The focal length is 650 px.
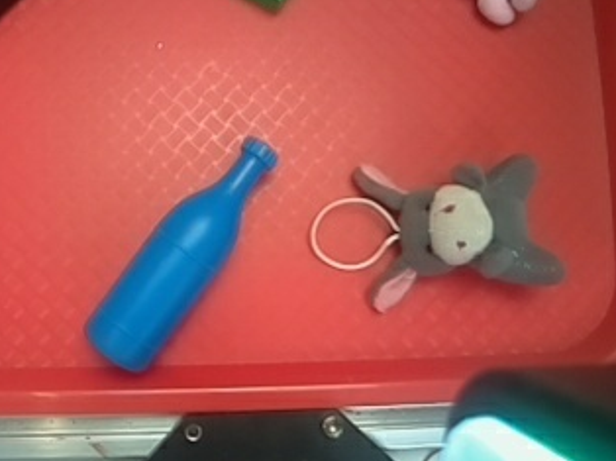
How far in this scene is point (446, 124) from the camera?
12.06 inches

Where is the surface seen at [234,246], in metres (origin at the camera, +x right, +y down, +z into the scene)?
(-0.030, 0.006, 0.269)

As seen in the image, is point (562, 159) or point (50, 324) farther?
point (562, 159)

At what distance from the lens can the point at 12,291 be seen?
0.267m

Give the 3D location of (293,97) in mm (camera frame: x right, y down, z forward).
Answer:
(-6, -60, 295)

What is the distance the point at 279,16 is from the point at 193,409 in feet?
0.588

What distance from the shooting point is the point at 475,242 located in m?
0.274

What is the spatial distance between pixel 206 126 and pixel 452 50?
12.0cm

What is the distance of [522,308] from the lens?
0.307m

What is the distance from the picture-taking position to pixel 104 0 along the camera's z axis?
0.285m

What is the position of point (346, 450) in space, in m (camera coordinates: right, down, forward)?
(0.017, 0.092, 0.275)

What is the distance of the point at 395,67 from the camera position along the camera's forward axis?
0.305 m

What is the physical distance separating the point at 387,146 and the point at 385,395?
0.110 metres

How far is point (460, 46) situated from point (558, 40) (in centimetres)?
4.9

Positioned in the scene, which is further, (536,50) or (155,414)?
(536,50)

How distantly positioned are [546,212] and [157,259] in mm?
179

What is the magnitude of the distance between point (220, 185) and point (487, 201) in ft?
0.366

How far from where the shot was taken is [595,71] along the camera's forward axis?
0.322 meters

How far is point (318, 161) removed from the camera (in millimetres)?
294

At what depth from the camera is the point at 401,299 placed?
0.291 meters
